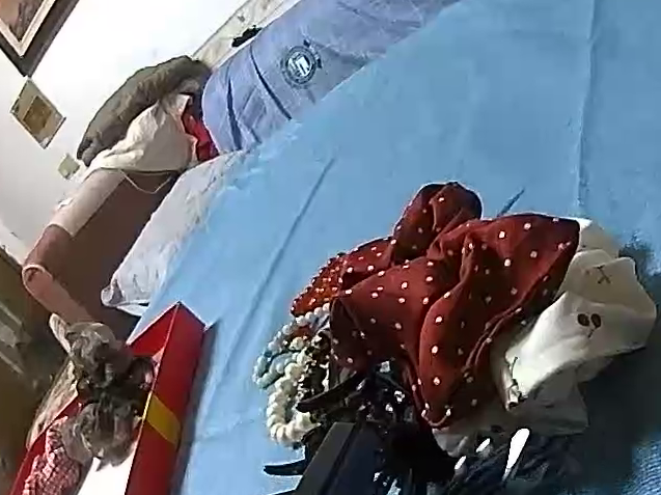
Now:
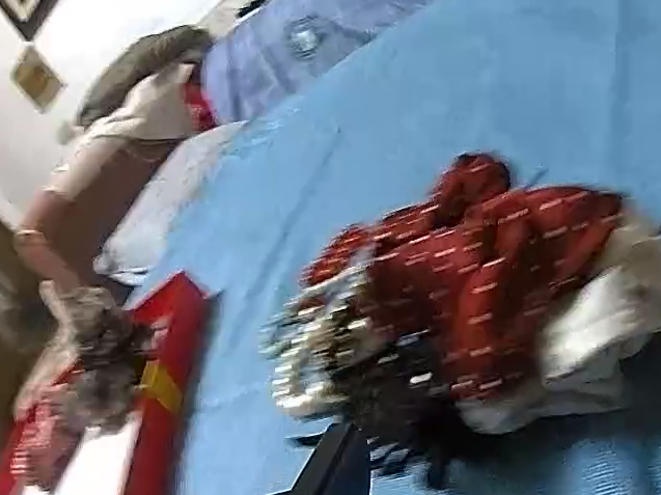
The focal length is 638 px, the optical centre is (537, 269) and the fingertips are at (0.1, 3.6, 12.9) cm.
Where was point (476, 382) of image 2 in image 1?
[440, 409]
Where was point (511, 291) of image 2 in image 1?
[466, 321]
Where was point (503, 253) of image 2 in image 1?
[458, 285]
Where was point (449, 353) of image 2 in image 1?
[415, 381]
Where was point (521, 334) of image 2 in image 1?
[479, 363]
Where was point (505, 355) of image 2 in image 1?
[465, 383]
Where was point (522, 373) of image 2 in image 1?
[481, 399]
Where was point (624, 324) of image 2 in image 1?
[576, 349]
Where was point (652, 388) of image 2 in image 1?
[613, 410]
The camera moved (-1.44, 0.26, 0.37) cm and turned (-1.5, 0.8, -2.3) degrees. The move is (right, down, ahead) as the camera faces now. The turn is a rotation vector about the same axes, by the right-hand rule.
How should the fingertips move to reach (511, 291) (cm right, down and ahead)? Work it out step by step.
In image 1: (466, 321)
Lens distortion: small
Without the rotation = (466, 321) rotated by (1.5, -0.8, 2.3) degrees = (455, 301)
Parallax in x = 455 - 511 = -56 px
Pixels from centre = 455 - 537 = -82 px
Depth = (focal length * move right - pixels from centre * move ahead) / parallax = (638 * (-1.44) - (-82) * 0.37) / (-56) = (-918.72 - (-30.34)) / (-56) = -888.38 / (-56) = 15.9 cm
Right of the camera = (x - centre x) * depth / focal length = (511 - 537) * 15.9 / 638 = -0.6 cm
Down from the camera = (y - centre y) * depth / focal length = (291 - 269) * 15.9 / 638 = 0.5 cm
From the fingertips = (right, down, depth) - fingertips = (-0.6, 0.5, 15.9) - (0.1, 3.6, 12.9) = (-0.7, -3.1, 3.0) cm
Between the fingers? no
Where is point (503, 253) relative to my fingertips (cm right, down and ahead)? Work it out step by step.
In image 1: (458, 285)
Lens distortion: small
Without the rotation = (458, 285) rotated by (1.5, -0.8, 2.3) degrees = (449, 265)
Parallax in x = 449 - 503 = -54 px
Pixels from centre = 449 - 537 = -88 px
Depth = (focal length * move right - pixels from centre * move ahead) / parallax = (638 * (-1.44) - (-88) * 0.37) / (-54) = (-918.72 - (-32.56)) / (-54) = -886.16 / (-54) = 16.4 cm
Right of the camera = (x - centre x) * depth / focal length = (503 - 537) * 16.4 / 638 = -0.9 cm
Down from the camera = (y - centre y) * depth / focal length = (253 - 269) * 16.4 / 638 = -0.4 cm
From the fingertips = (right, down, depth) - fingertips = (-0.9, -0.4, 16.4) - (0.1, 3.6, 12.9) = (-1.0, -4.0, 3.5) cm
Between the fingers? no
